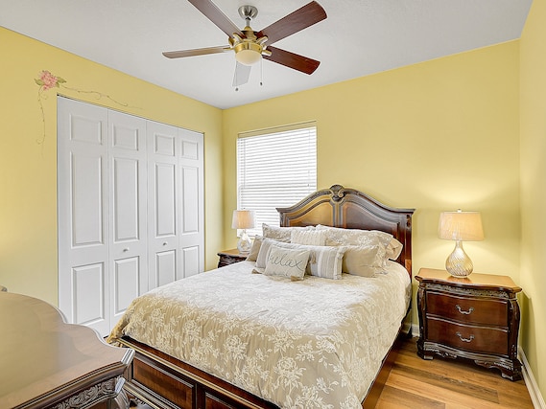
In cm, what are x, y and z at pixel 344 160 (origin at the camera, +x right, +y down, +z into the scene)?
(86, -52, 354)

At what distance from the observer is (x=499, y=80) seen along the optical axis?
2.69m

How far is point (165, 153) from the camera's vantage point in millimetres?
3756

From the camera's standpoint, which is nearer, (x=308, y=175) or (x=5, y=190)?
(x=5, y=190)

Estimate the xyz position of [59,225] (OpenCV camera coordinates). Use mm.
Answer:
(-1979, 195, 2781)

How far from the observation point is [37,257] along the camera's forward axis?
104 inches

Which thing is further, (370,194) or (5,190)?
(370,194)

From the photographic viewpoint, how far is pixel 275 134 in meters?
4.10

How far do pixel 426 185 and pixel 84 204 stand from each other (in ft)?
11.3

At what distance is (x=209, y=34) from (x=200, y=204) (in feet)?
7.49

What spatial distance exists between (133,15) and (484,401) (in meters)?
3.78

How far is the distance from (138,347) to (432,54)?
11.6 feet

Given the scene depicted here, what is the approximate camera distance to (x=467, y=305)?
8.01 feet

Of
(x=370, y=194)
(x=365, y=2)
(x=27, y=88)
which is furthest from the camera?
(x=370, y=194)

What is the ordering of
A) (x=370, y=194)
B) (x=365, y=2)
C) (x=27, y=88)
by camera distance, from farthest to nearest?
(x=370, y=194) > (x=27, y=88) > (x=365, y=2)

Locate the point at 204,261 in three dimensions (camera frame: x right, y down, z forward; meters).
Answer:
(-0.98, 0.82, 4.31)

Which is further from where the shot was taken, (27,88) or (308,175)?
(308,175)

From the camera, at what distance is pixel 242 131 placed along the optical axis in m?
4.39

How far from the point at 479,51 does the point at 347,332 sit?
2.86 m

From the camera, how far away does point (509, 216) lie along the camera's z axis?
2659mm

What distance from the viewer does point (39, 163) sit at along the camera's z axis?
2.65 metres

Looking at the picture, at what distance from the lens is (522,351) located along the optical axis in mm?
2540

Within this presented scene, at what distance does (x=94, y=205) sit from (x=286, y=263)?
2.05m
